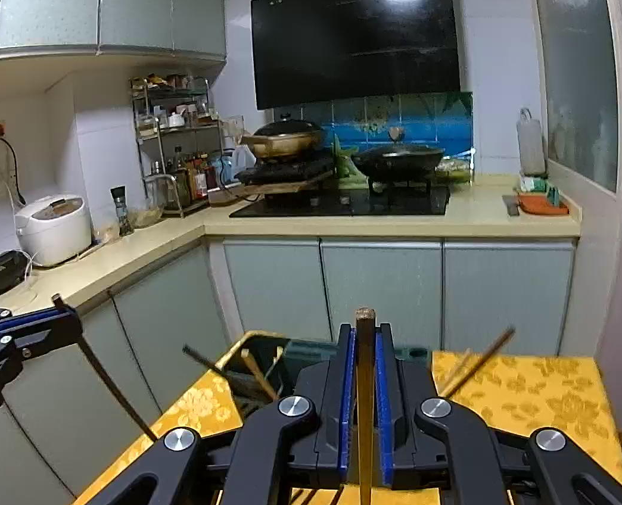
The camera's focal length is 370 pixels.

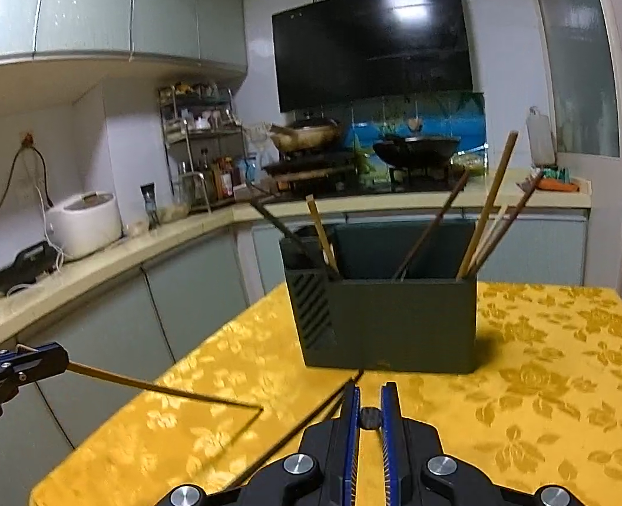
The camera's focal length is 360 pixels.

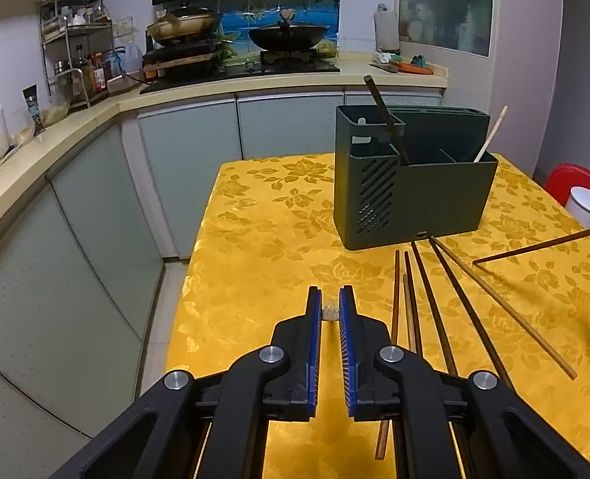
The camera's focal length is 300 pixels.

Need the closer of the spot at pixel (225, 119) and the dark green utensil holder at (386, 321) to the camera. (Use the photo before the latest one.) dark green utensil holder at (386, 321)
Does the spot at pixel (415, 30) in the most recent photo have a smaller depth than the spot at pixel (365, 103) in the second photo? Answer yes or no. Yes
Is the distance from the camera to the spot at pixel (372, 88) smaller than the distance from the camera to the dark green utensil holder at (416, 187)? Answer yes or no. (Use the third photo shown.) Yes
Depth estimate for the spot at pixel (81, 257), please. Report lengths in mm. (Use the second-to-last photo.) 1074
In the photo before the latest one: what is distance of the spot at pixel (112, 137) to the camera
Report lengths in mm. 1232
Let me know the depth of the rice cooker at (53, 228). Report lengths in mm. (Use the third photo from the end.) 965
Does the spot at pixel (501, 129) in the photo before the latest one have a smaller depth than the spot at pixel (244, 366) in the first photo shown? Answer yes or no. No
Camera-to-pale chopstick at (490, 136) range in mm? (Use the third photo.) 331
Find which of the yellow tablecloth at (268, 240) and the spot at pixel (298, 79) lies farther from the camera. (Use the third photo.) spot at pixel (298, 79)
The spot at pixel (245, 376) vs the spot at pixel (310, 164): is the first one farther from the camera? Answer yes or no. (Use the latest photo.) No
